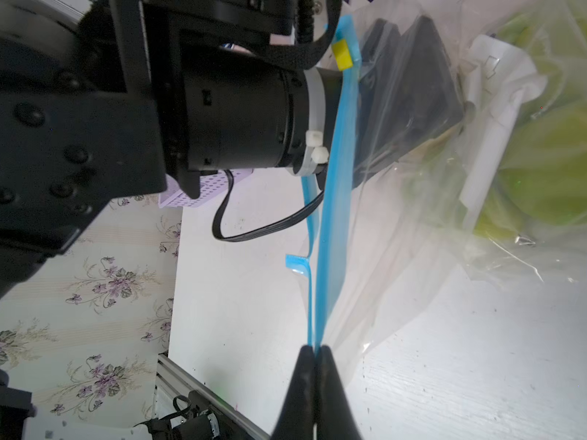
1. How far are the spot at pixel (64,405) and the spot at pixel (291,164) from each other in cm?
75.5 cm.
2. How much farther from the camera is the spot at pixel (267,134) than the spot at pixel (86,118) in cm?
3.3 cm.
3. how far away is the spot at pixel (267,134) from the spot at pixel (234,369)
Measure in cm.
42.5 cm.
